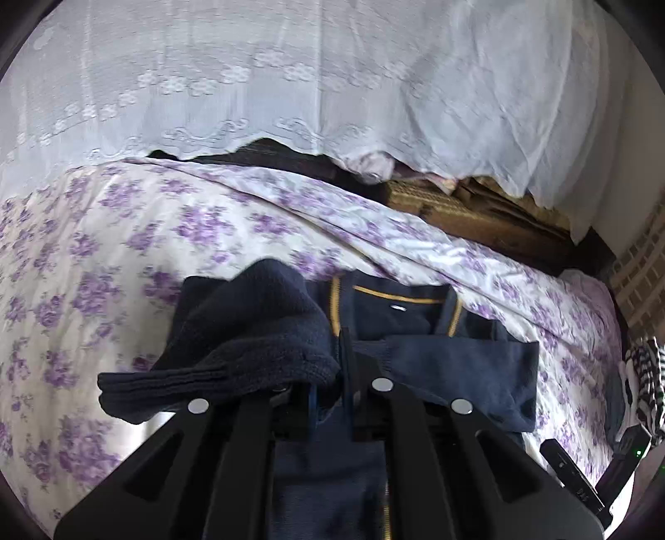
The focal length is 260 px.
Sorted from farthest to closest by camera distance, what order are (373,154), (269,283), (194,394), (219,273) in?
(373,154)
(219,273)
(269,283)
(194,394)

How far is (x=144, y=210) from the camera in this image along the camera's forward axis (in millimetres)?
264

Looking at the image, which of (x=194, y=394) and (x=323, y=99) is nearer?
(x=194, y=394)

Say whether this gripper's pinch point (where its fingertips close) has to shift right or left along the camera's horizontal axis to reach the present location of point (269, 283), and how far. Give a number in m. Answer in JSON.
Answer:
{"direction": "left", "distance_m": 0.034}

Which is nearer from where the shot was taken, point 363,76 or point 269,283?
point 269,283

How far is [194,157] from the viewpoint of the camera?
16.32 inches

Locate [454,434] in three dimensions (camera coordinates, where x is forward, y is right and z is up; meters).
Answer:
(0.053, 0.034, -0.044)

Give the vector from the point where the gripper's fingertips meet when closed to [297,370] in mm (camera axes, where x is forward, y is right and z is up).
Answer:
(-52, -10, 3)

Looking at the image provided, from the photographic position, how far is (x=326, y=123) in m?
0.400

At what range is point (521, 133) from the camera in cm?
33.4

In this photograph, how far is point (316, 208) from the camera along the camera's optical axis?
32.2 cm

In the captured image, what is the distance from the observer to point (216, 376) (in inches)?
2.93

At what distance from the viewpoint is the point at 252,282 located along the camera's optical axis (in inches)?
5.77

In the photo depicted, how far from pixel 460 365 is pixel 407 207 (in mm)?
329

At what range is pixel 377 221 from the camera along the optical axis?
1.101ft

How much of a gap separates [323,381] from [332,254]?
0.754ft

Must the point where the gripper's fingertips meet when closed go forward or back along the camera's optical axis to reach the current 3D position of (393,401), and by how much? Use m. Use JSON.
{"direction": "back", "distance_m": 0.063}

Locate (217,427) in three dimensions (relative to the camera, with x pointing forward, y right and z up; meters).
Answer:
(0.060, -0.033, -0.046)

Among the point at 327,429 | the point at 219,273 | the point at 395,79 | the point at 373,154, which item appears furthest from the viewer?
the point at 373,154

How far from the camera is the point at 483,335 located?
0.872ft

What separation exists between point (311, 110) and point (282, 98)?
0.056 m

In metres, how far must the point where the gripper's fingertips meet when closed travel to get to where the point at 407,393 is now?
0.065

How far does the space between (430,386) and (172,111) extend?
22.56 inches

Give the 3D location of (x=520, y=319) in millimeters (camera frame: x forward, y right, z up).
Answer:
(295, 285, -70)

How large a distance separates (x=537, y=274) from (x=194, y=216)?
588 mm

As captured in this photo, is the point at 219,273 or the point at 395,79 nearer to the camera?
the point at 219,273

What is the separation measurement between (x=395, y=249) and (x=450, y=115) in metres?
0.289
